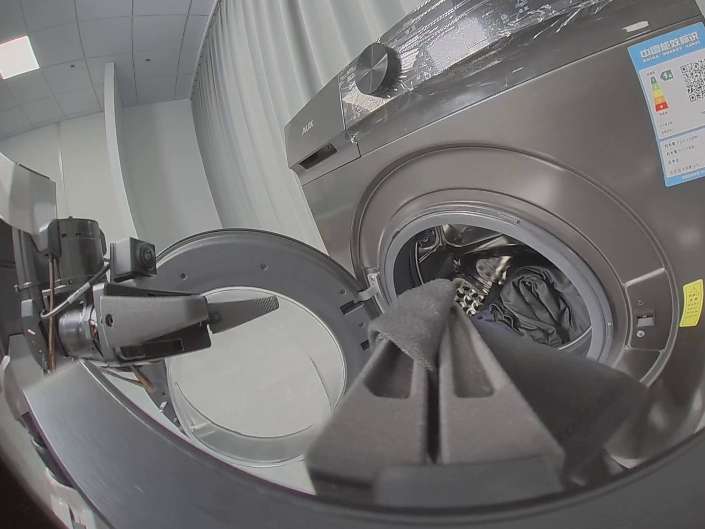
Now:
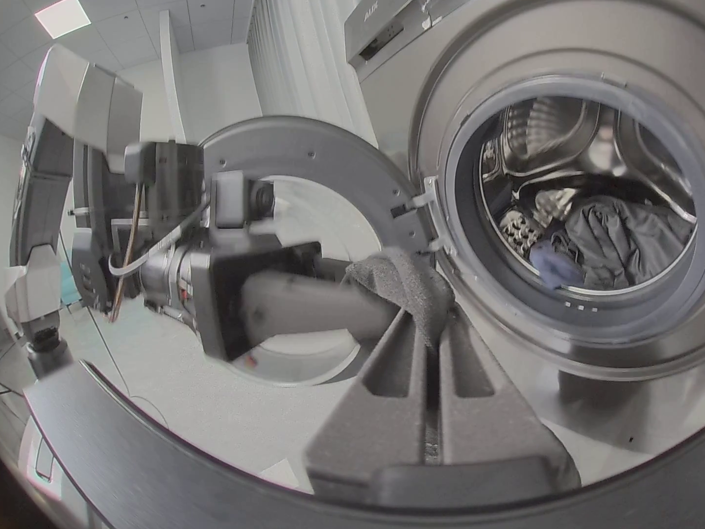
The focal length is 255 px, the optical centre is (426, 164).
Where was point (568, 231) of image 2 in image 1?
[503, 300]
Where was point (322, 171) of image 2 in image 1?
[276, 281]
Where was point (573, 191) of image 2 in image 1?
[509, 259]
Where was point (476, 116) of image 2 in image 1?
[405, 232]
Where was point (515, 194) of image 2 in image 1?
[457, 263]
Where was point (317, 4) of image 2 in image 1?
[260, 70]
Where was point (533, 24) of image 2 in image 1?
[443, 166]
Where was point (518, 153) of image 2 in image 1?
[455, 228]
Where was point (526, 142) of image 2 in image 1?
hidden
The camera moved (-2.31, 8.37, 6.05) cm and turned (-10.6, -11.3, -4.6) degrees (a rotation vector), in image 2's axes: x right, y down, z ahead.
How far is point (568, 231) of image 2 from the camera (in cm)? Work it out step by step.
In image 1: (503, 300)
Lens distortion: too large to triangulate
Depth by eye ≈ 40.8 cm
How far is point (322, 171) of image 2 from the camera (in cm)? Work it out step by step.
In image 1: (276, 281)
Lens distortion: too large to triangulate
Depth by eye ≈ 33.7 cm
